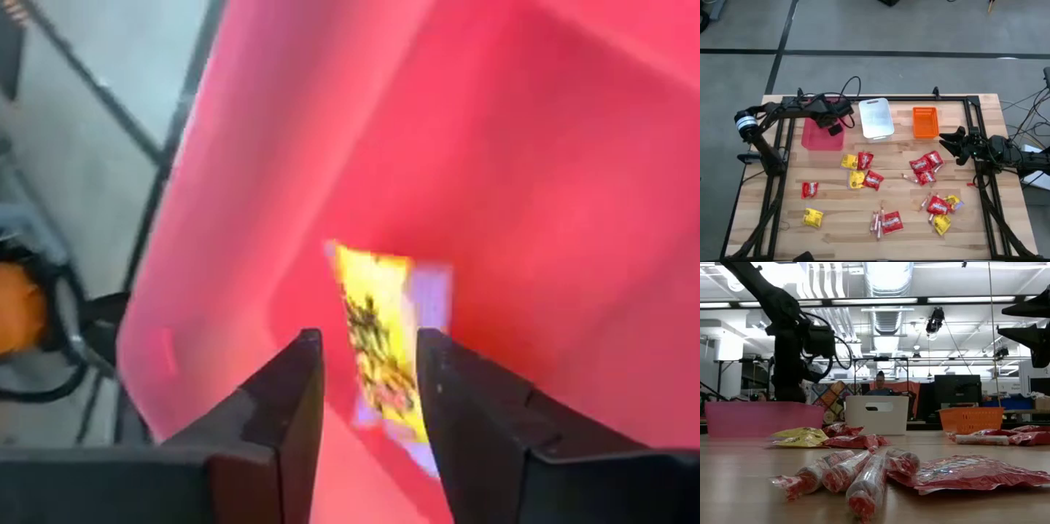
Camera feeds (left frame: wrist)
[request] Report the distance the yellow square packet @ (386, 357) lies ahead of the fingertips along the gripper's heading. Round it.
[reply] 0.04 m or so.
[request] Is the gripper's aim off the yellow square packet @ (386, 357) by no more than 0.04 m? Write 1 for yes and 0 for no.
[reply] 1
